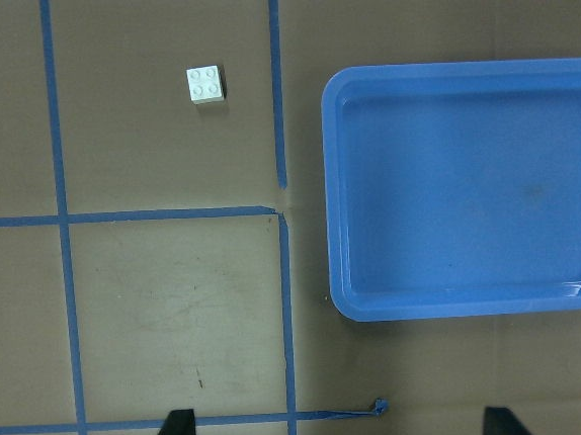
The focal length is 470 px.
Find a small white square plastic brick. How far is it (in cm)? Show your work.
Location: (204, 81)
Endpoints: (202, 67), (208, 101)
Size in the image = sqrt((208 - 202)^2 + (101 - 67)^2) = 35 px
Physical size: about 3.5 cm
Distance from the camera = focal length * physical size / size in the image = 470 * 3.5 / 35 = 47.0 cm
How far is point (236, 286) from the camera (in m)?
0.53
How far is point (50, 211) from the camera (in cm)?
51.4
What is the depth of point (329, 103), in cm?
47.9
